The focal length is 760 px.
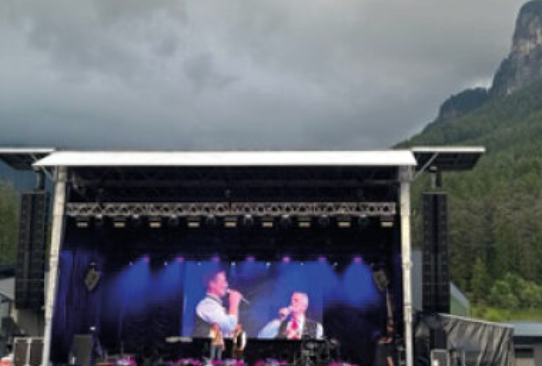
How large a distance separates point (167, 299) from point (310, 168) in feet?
21.6

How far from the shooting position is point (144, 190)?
2416cm

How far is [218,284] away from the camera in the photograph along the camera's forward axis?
24.3m

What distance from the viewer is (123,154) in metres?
23.0

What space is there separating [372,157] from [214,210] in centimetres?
491

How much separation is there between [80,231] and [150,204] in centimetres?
265

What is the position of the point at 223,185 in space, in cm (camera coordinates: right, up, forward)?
(-144, -10, 2313)

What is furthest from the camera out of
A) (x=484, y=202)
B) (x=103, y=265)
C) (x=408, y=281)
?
(x=484, y=202)

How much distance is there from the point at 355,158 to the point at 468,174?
5850cm

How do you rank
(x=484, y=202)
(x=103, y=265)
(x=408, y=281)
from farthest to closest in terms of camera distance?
1. (x=484, y=202)
2. (x=103, y=265)
3. (x=408, y=281)

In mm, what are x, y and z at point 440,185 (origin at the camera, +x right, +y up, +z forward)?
(5084, -95, 22976)

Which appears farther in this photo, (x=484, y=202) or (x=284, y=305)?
(x=484, y=202)

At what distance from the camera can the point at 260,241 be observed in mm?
24757

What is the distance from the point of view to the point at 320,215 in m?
22.1

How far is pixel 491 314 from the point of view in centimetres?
5375

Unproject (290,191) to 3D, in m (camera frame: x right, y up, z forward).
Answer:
(0.59, -0.27, 23.39)

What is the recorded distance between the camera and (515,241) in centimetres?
6156

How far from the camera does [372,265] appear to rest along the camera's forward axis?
2443cm

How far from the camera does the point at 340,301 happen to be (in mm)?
24334

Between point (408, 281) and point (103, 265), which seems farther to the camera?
point (103, 265)

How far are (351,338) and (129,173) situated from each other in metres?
8.67

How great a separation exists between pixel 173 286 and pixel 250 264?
106 inches

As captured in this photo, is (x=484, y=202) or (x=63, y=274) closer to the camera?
(x=63, y=274)
